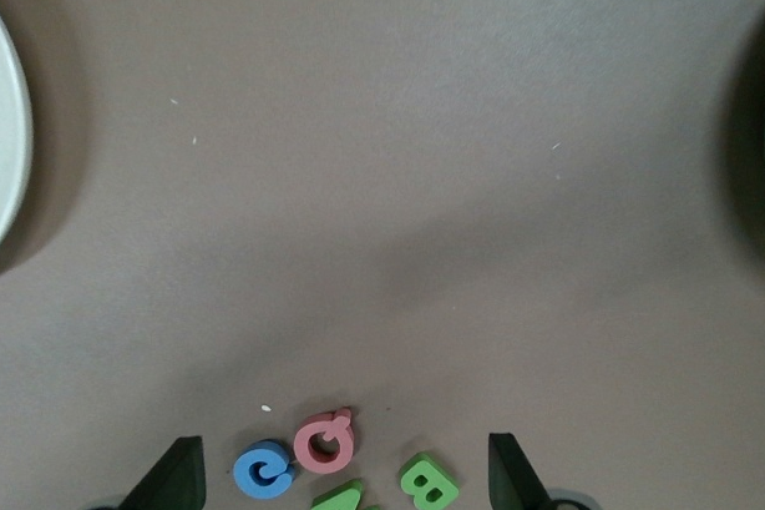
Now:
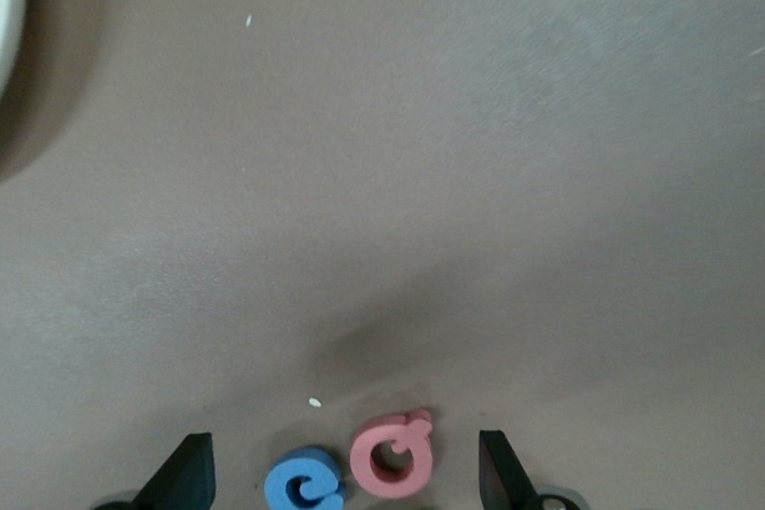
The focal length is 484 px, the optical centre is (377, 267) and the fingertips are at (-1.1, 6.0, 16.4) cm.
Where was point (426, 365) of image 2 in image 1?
[346, 375]
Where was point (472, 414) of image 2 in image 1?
[382, 409]
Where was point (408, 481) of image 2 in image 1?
[336, 461]
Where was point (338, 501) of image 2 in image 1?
[288, 479]
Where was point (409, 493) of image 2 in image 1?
[338, 469]
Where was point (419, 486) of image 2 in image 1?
[345, 464]
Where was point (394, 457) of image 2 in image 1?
[326, 444]
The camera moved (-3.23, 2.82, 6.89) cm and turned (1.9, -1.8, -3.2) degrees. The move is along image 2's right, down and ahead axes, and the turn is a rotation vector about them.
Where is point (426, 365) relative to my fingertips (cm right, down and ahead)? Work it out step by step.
In image 1: (346, 375)
Lens distortion: small
With the camera's turn undone = (346, 375) rotated by (-1.9, 1.8, 3.2) degrees = (355, 390)
Shift in x = 355 - 426 = -71 px
Pixels from centre = 355 - 377 = -22 px
Depth = (focal length * move right - pixels from centre * move ahead) / shift = (484 * (-3.23) - (-22) * 6.89) / (-71) = (-1563.32 - (-151.58)) / (-71) = -1411.74 / (-71) = 19.9 cm
Right of the camera = (x - centre x) * depth / focal length = (426 - 377) * 19.9 / 484 = 2.0 cm
Down from the camera = (y - centre y) * depth / focal length = (365 - 267) * 19.9 / 484 = 4.0 cm
From the fingertips = (right, down, depth) - fingertips = (2.0, 4.0, 19.9) - (-1.1, 6.0, 16.4) = (3.1, -2.0, 3.5) cm
Between the fingers? no
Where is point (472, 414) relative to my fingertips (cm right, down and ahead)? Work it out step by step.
In image 1: (382, 409)
Lens distortion: small
With the camera's turn undone = (382, 409) rotated by (-1.9, 1.8, 3.2) degrees = (389, 427)
Shift in x = 389 - 472 = -83 px
Pixels from centre = 389 - 377 = 12 px
Depth = (focal length * move right - pixels from centre * move ahead) / shift = (484 * (-3.23) - 12 * 6.89) / (-83) = (-1563.32 - 82.68) / (-83) = -1646 / (-83) = 19.8 cm
Right of the camera = (x - centre x) * depth / focal length = (472 - 377) * 19.8 / 484 = 3.9 cm
Down from the camera = (y - centre y) * depth / focal length = (414 - 267) * 19.8 / 484 = 6.0 cm
From the fingertips = (right, down, depth) - fingertips = (3.9, 6.0, 19.8) - (-1.1, 6.0, 16.4) = (5.0, 0.0, 3.4) cm
Between the fingers? no
